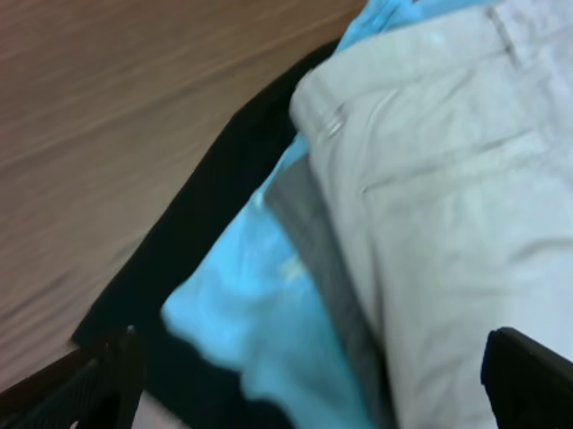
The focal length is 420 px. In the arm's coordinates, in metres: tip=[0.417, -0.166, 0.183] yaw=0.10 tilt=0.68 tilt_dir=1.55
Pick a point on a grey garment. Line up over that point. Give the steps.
Grey garment: at (317, 242)
Where the gripper would land: (287, 319)
Offset right in the image: about 0.017 m
Offset up in the image: about 0.047 m
Image right, in the arm's axes = (cos(yaw), sin(yaw)) = (cos(0.10), sin(0.10)) = (0.995, 0.100)
Image up, in the arm's axes = (-sin(yaw), cos(yaw)) = (-0.100, 0.995)
Move = offset right * image right + offset up * image up = 0.017 * (0.995, 0.100) + 0.047 * (-0.100, 0.995) = (0.012, 0.048) m
Goal = tip + move = (0.417, -0.166) + (0.012, 0.048) = (0.429, -0.118) m
Length of the move = sqrt(0.012^2 + 0.048^2) = 0.049 m
Already lined up (within 0.02 m)? 0.049 >= 0.02, so no
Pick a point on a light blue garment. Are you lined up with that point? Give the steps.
Light blue garment: at (242, 302)
Where the gripper would land: (287, 319)
Offset right in the image: about -0.029 m
Offset up in the image: about 0.010 m
Image right, in the arm's axes = (cos(yaw), sin(yaw)) = (cos(0.10), sin(0.10)) = (0.995, 0.100)
Image up, in the arm's axes = (-sin(yaw), cos(yaw)) = (-0.100, 0.995)
Move = offset right * image right + offset up * image up = -0.029 * (0.995, 0.100) + 0.010 * (-0.100, 0.995) = (-0.030, 0.007) m
Goal = tip + move = (0.417, -0.166) + (-0.030, 0.007) = (0.387, -0.159) m
Length of the move = sqrt((-0.030)^2 + 0.007^2) = 0.031 m
Lined up (within 0.02 m)? 0.031 >= 0.02, so no
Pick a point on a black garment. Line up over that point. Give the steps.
Black garment: at (195, 198)
Where the gripper would land: (287, 319)
Offset right in the image: about -0.064 m
Offset up in the image: about 0.081 m
Image right, in the arm's axes = (cos(yaw), sin(yaw)) = (cos(0.10), sin(0.10)) = (0.995, 0.100)
Image up, in the arm's axes = (-sin(yaw), cos(yaw)) = (-0.100, 0.995)
Move = offset right * image right + offset up * image up = -0.064 * (0.995, 0.100) + 0.081 * (-0.100, 0.995) = (-0.072, 0.074) m
Goal = tip + move = (0.417, -0.166) + (-0.072, 0.074) = (0.345, -0.092) m
Length of the move = sqrt((-0.072)^2 + 0.074^2) = 0.103 m
Already lined up (within 0.02 m)? 0.103 >= 0.02, so no
